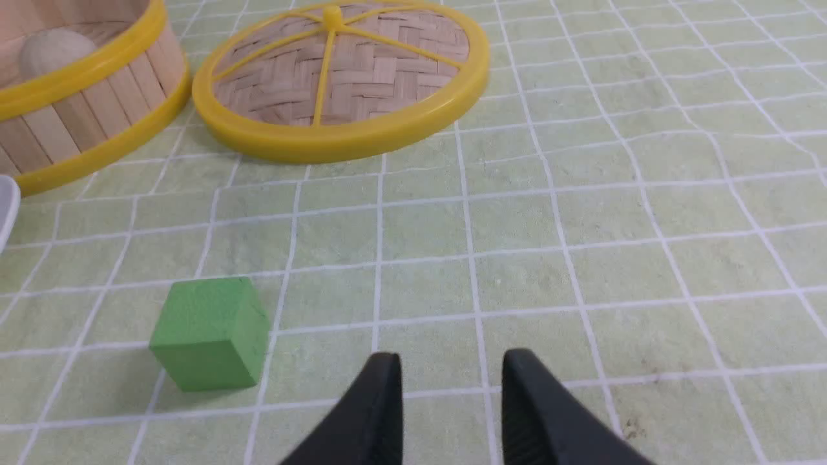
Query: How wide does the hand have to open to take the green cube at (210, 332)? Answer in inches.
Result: Around 2.0 in.
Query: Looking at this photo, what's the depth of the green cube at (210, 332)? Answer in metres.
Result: Around 0.235 m.
